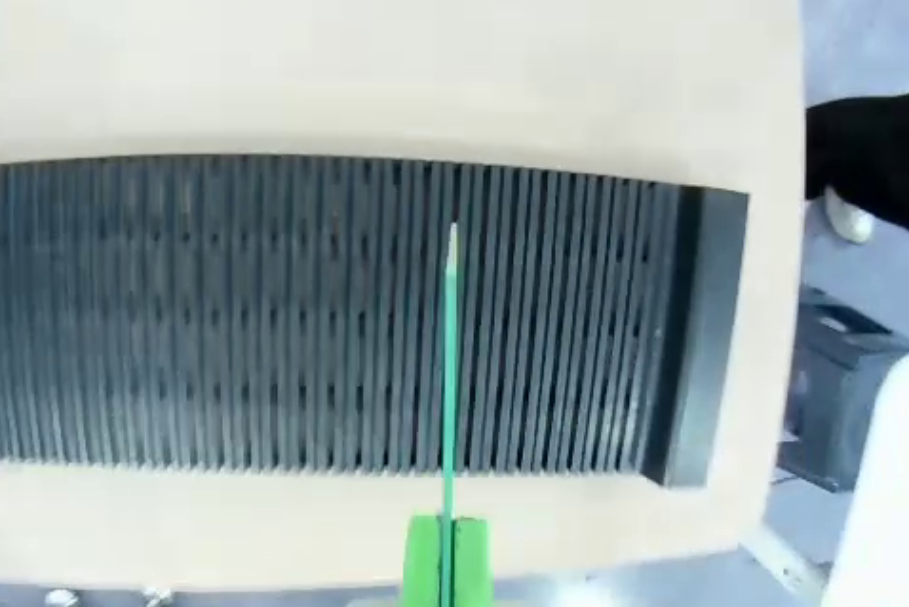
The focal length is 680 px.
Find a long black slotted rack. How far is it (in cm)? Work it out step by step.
Position in the image: (208, 320)
Edge pixels: (314, 470), (321, 156)
Size in pixels = √((321 - 314)² + (470 - 156)²) = 314 px
Actual size ≈ 17.6 cm
Depth = focal length · actual size / size in pixels = 680 · 17.6 / 314 = 38.1 cm
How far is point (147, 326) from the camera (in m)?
0.35
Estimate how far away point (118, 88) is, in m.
0.33
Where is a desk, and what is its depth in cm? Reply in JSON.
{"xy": [341, 14], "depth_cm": 33.4}
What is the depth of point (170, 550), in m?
0.41
